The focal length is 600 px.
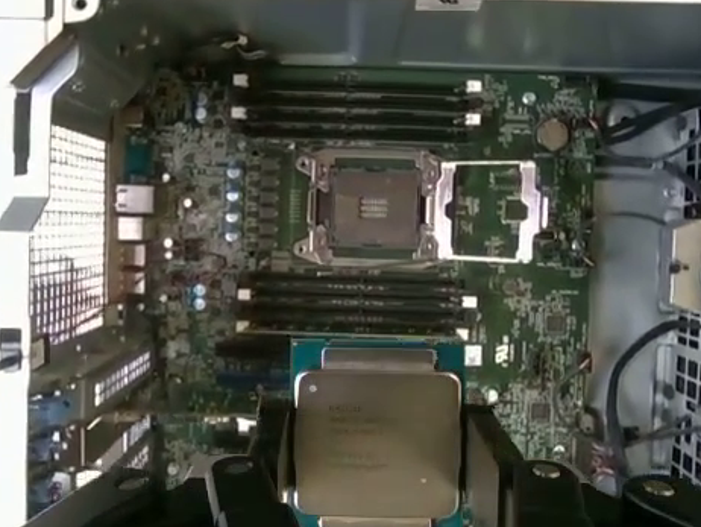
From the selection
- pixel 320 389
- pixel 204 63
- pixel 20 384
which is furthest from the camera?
pixel 204 63

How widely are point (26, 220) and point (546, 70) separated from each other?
317 millimetres

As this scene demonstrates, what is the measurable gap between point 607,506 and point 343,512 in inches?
2.74

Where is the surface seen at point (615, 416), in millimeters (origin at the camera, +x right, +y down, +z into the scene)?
(175, 101, 404)

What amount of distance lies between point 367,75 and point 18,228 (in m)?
0.234

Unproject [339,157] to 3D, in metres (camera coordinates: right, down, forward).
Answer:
(-0.008, -0.069, 0.390)

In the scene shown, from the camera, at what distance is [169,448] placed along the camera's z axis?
0.403 metres

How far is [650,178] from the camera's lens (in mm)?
411

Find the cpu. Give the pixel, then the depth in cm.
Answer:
(378, 442), 15.8 cm

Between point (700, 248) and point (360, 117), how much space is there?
209 mm

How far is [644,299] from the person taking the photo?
414 mm

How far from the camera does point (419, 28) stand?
0.313m

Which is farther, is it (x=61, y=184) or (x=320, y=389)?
(x=61, y=184)

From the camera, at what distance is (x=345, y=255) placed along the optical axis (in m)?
0.394

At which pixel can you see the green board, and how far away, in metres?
[530,312], 0.401 metres

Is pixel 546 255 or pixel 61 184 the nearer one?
pixel 61 184

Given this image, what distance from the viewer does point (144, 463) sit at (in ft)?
1.271

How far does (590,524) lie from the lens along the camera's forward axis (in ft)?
0.310

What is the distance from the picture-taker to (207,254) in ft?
1.284
